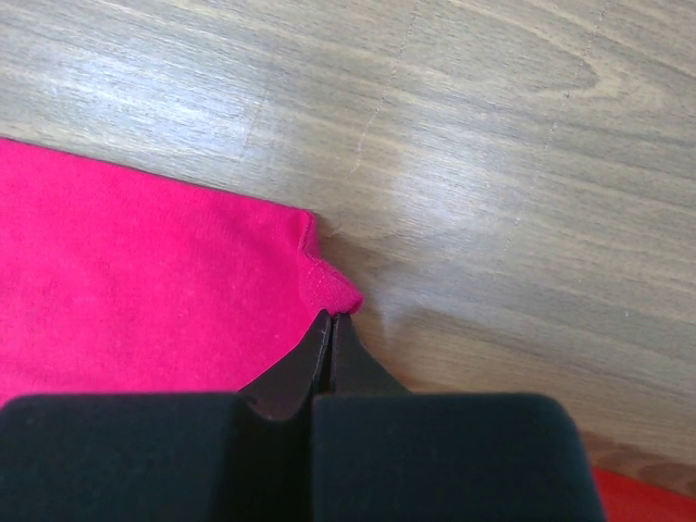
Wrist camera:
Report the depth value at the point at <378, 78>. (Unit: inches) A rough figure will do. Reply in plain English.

About 7 inches from the camera.

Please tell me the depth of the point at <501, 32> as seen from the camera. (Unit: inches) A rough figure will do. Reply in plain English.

Its depth is about 6 inches.

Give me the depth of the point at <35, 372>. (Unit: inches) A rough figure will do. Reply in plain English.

Its depth is about 8 inches.

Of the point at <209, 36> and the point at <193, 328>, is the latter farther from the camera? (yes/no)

yes

